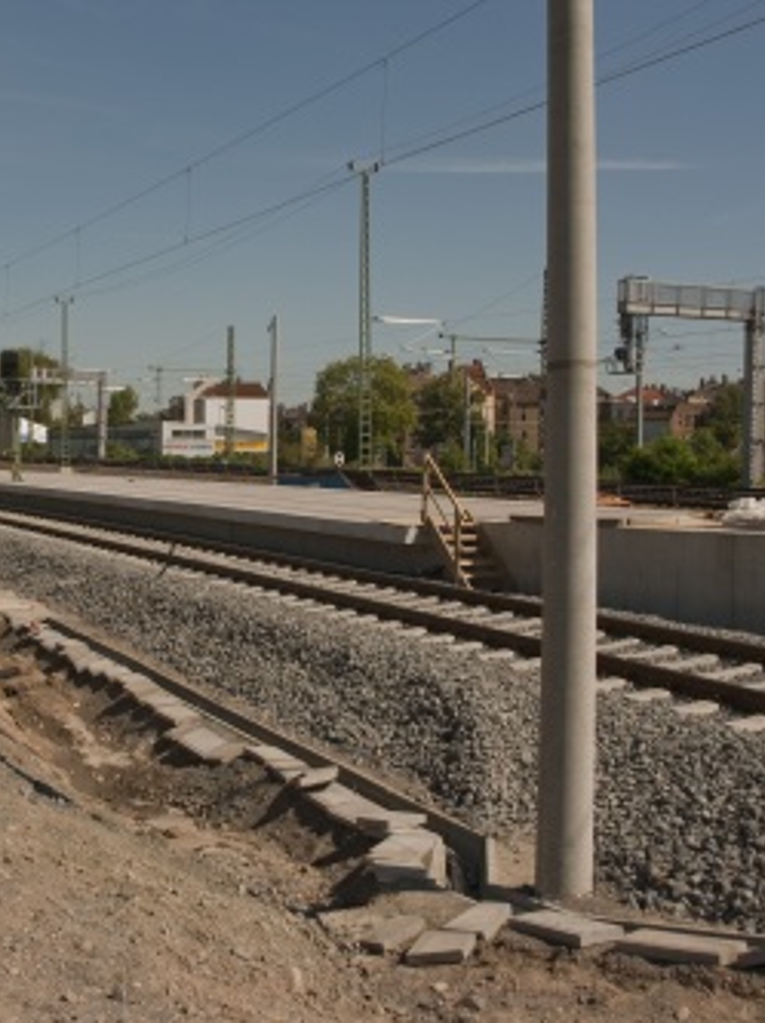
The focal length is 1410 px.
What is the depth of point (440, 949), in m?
6.09
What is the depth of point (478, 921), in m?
6.43
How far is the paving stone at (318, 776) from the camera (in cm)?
945.3
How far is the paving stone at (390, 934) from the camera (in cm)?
640.6
